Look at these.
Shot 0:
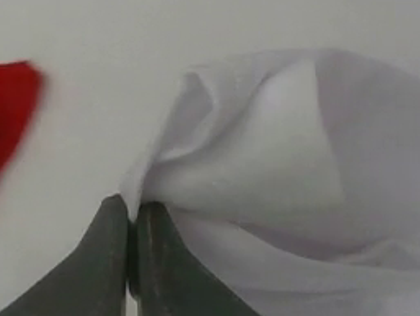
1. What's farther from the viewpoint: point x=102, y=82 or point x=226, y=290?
Point x=102, y=82.
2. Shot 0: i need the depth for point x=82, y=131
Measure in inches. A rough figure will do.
Approx. 27 inches.
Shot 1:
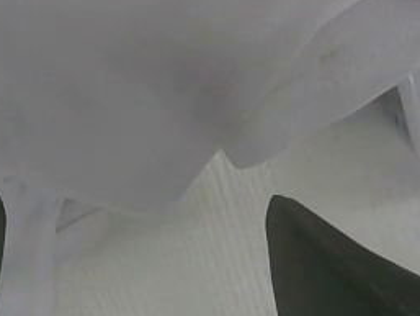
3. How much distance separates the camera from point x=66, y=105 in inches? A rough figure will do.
Approx. 7 inches.
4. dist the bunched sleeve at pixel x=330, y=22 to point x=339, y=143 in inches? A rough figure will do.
Approx. 6 inches.
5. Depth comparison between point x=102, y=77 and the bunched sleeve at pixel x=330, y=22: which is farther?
Point x=102, y=77.
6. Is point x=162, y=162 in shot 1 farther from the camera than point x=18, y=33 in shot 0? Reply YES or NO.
NO.
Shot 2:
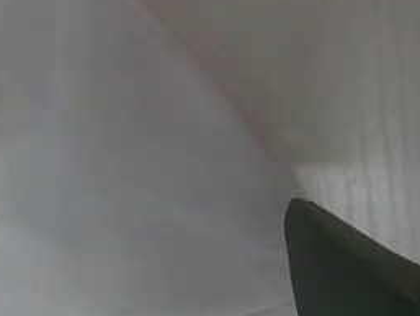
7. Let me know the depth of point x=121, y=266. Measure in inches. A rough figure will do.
Approx. 7 inches.
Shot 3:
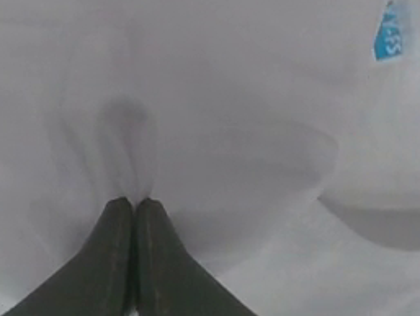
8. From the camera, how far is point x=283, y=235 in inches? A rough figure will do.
Approx. 11 inches.
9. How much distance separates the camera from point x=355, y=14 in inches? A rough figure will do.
Approx. 10 inches.
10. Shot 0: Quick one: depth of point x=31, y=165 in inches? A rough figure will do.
Approx. 27 inches.
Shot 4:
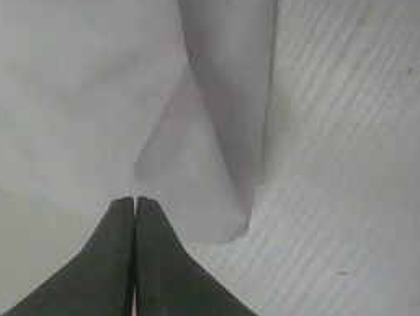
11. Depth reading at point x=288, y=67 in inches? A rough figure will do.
Approx. 10 inches.
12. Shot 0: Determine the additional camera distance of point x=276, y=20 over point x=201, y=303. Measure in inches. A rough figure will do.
Approx. 22 inches.
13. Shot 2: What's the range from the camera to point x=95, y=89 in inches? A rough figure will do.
Approx. 6 inches.
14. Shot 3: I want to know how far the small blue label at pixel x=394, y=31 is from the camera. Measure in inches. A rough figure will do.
Approx. 10 inches.
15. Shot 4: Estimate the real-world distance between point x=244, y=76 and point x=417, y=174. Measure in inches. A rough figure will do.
Approx. 3 inches.
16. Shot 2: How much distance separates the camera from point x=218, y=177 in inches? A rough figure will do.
Approx. 7 inches.
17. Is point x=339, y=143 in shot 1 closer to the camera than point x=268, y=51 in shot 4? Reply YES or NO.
NO.
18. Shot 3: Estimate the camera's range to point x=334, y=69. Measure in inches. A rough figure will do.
Approx. 10 inches.
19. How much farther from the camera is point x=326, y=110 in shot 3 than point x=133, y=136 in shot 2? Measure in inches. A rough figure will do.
4 inches.
